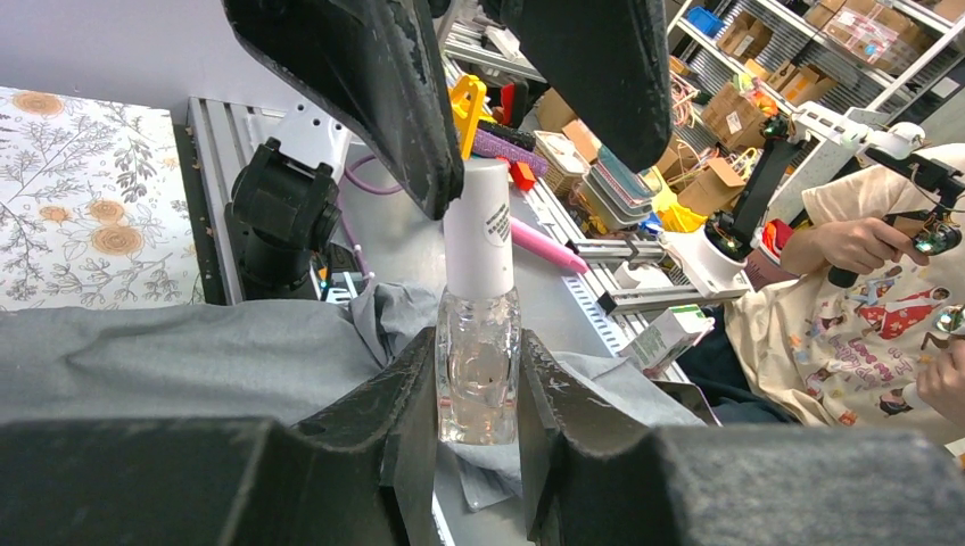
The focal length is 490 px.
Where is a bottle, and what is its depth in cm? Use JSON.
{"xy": [477, 365], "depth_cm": 11.7}
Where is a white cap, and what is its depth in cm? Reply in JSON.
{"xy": [477, 239], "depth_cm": 10.9}
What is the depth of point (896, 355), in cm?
75.3
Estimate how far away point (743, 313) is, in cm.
95.4
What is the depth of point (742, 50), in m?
3.580
